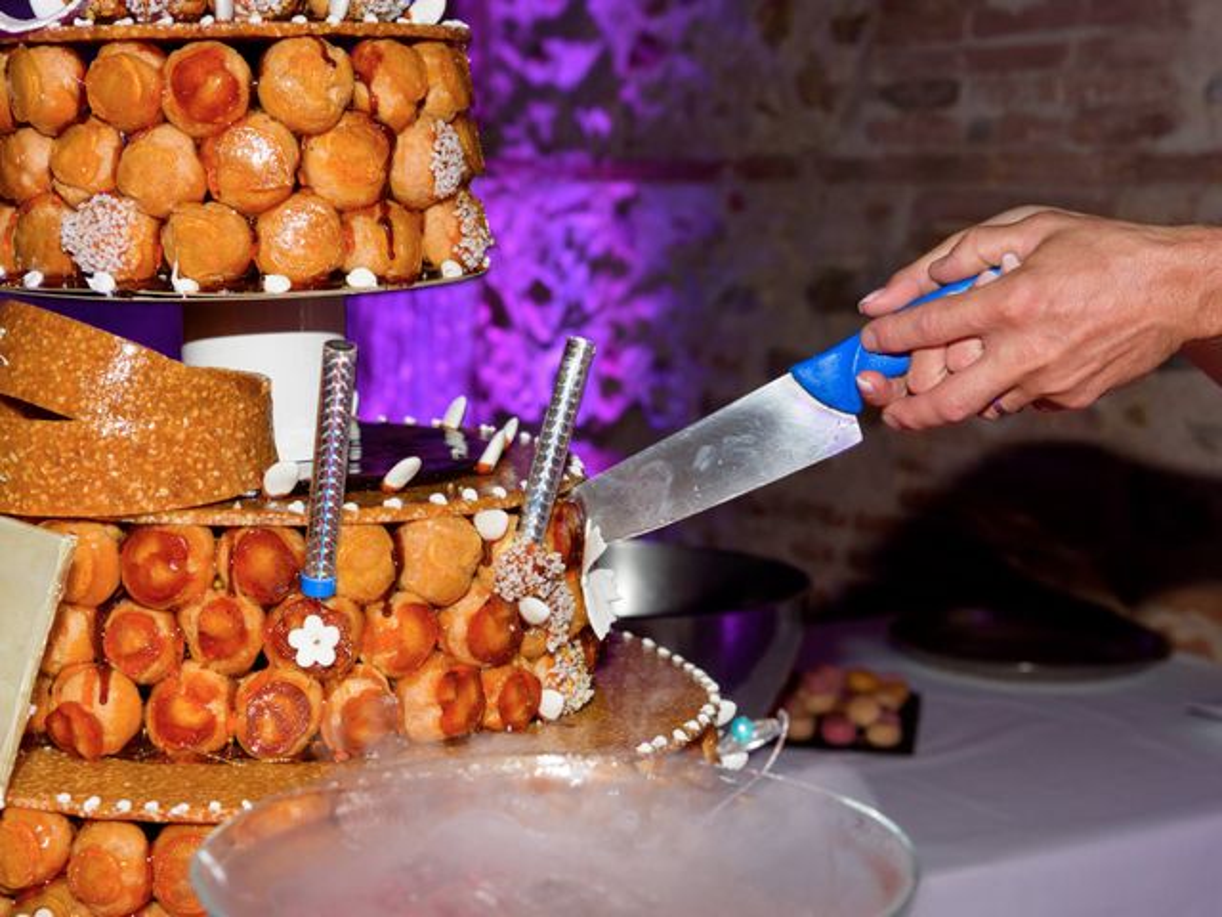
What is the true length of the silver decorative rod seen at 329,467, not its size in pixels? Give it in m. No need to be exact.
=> around 0.1 m
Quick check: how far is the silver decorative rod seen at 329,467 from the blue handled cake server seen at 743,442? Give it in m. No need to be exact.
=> around 0.2 m
